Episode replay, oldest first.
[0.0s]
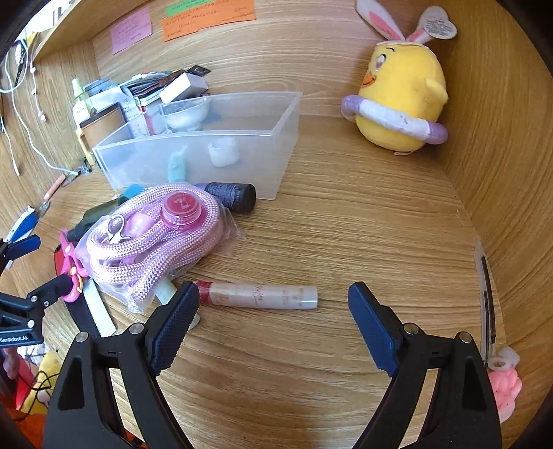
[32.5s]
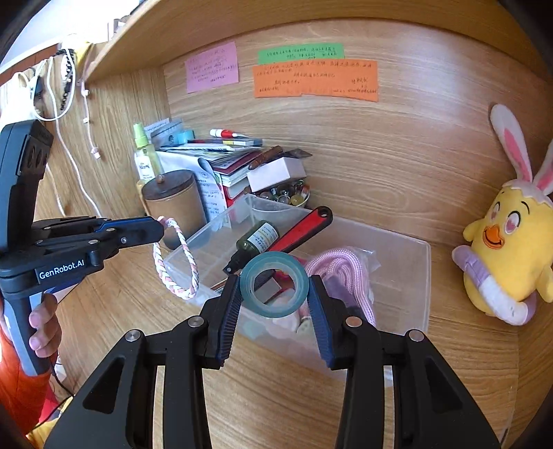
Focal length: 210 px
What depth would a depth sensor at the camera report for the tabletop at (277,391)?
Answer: 16.2 centimeters
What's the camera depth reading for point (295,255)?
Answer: 30.7 centimeters
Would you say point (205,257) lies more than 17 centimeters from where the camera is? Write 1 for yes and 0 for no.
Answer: 1
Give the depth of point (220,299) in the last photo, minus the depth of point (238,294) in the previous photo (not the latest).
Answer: -3.2 centimeters
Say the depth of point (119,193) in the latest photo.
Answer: 39.1 centimeters
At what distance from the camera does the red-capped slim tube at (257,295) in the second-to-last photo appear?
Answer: 12.7 centimeters
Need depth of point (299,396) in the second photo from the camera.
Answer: 15.4 centimeters
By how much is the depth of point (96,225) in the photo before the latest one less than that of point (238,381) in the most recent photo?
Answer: 4.4 centimeters
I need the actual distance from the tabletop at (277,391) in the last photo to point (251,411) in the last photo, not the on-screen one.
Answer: 3.3 centimeters
